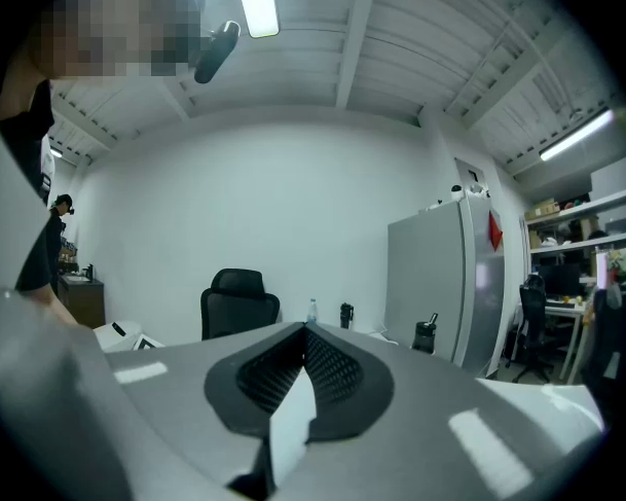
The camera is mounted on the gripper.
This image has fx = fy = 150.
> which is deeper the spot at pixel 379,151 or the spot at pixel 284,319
spot at pixel 379,151
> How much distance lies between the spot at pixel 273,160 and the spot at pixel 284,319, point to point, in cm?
117.7
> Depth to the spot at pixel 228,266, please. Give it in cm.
99.3
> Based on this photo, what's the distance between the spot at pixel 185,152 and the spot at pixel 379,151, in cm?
180.2
